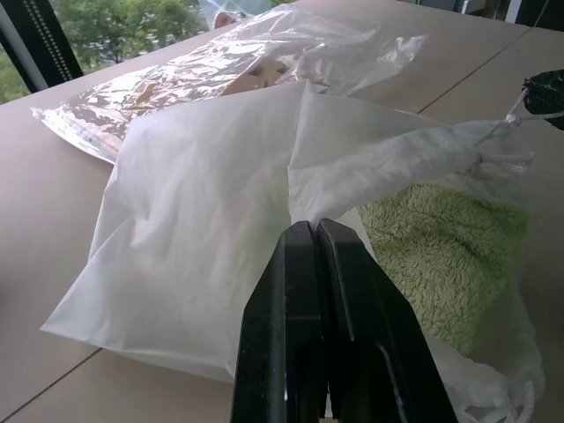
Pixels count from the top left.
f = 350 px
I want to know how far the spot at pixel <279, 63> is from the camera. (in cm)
35.5 cm
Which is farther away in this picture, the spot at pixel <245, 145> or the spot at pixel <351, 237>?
the spot at pixel <245, 145>
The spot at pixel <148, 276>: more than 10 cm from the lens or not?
yes
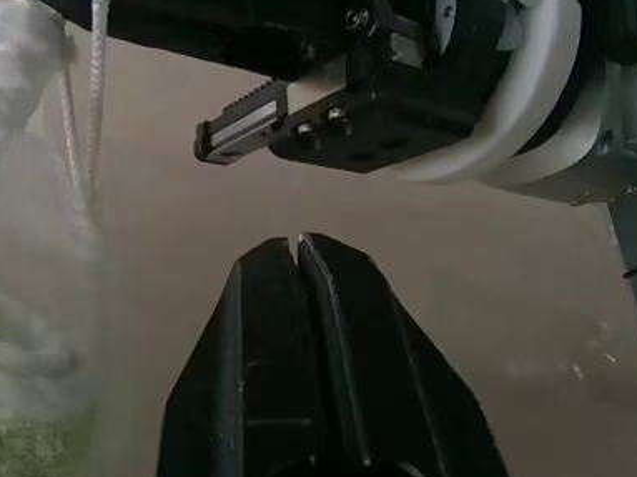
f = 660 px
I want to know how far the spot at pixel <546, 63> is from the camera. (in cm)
12.4 cm
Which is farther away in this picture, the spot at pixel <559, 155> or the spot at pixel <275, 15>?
the spot at pixel <559, 155>
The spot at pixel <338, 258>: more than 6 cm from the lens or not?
yes
